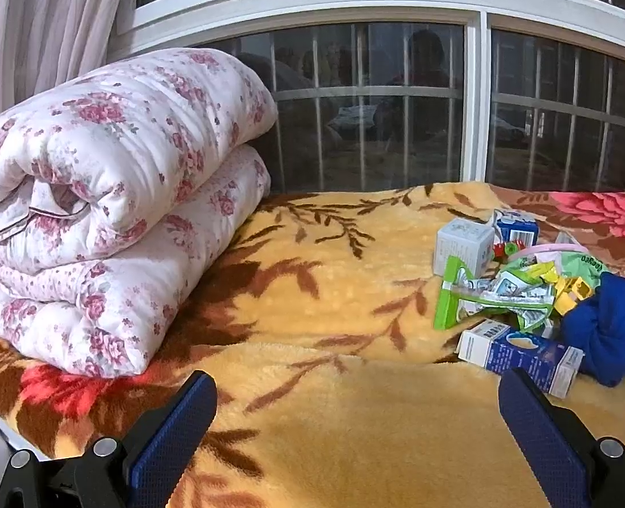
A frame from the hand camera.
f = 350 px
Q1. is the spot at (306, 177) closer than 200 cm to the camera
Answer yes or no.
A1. Yes.

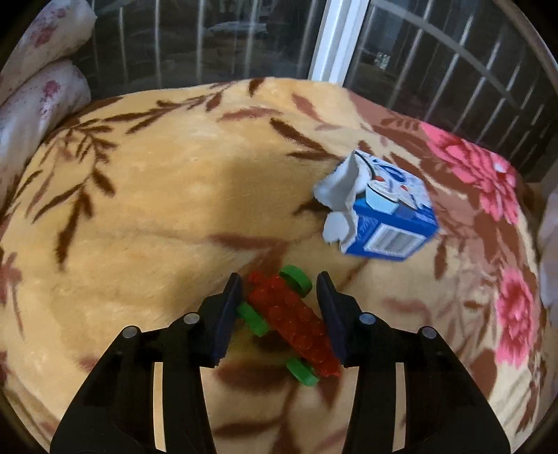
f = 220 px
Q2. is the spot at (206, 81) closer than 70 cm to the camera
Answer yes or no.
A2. Yes.

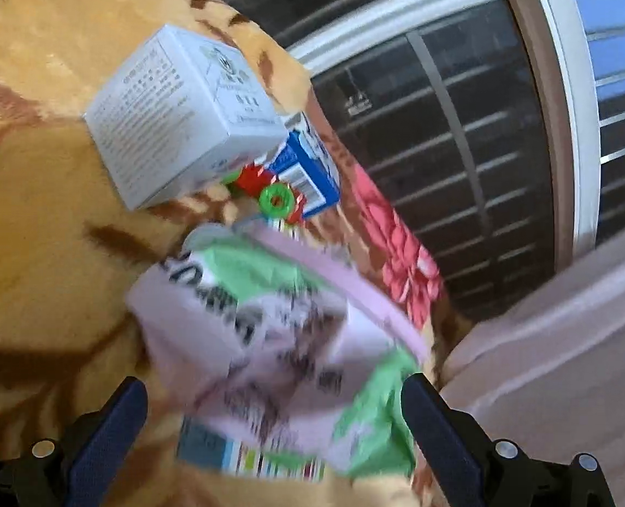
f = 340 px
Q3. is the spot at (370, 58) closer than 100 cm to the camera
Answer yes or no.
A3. Yes.

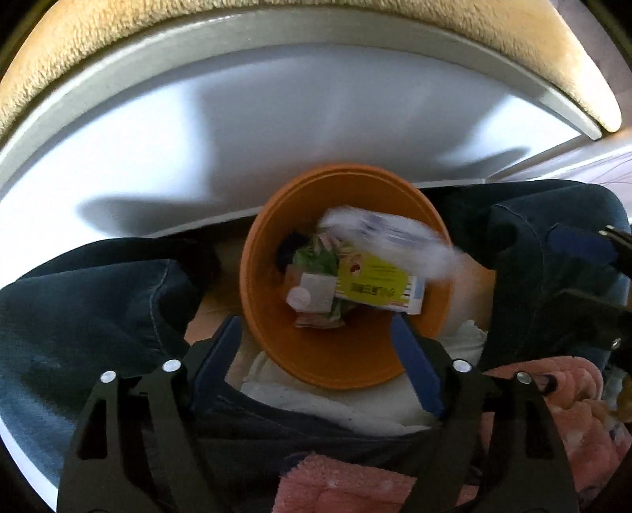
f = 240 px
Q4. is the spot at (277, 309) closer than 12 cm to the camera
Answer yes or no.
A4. No.

